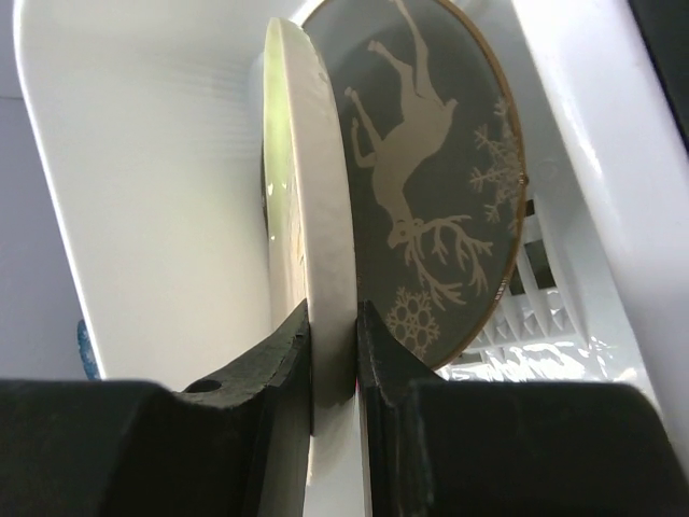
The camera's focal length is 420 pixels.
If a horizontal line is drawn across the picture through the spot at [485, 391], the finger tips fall above it.
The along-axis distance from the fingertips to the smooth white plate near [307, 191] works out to 9 millimeters.
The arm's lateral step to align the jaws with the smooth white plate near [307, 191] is 8 millimeters left.
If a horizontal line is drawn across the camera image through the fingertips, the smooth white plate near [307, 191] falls above it.
